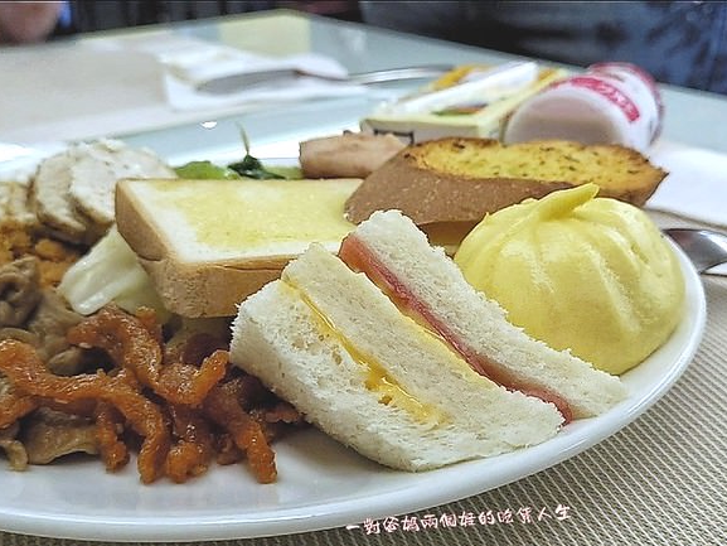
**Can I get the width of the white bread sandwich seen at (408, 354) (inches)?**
2.1

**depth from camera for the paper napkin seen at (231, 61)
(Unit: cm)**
76.3

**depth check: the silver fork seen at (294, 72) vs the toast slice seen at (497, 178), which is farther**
silver fork

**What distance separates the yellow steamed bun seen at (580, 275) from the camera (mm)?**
375

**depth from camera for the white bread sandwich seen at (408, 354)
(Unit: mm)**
347

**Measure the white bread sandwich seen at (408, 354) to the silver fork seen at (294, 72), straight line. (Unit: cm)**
40.1

